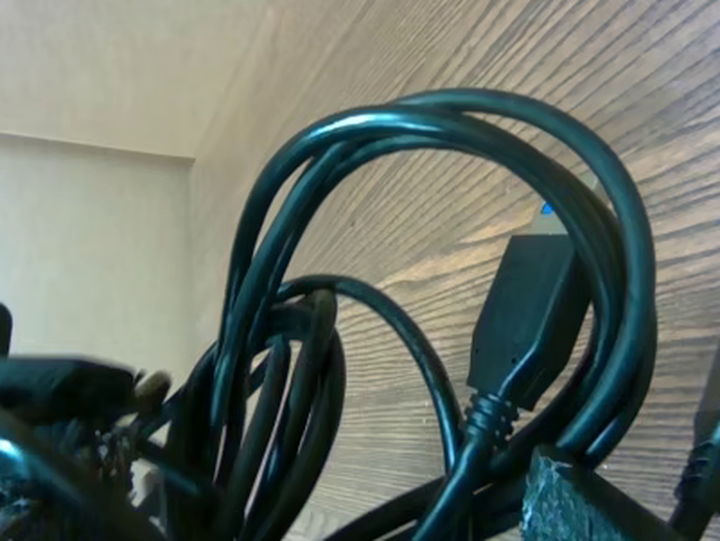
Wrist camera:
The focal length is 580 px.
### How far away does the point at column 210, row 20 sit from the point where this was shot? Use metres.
Roughly 0.669 m from the viewpoint.

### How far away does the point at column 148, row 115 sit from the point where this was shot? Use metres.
Roughly 0.842 m from the viewpoint.

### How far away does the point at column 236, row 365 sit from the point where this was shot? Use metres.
Roughly 0.123 m from the viewpoint.

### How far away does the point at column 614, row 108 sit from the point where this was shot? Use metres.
Roughly 0.238 m from the viewpoint.

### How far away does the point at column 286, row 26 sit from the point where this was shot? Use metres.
Roughly 0.600 m from the viewpoint.

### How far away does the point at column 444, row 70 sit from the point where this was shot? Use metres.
Roughly 0.344 m from the viewpoint.

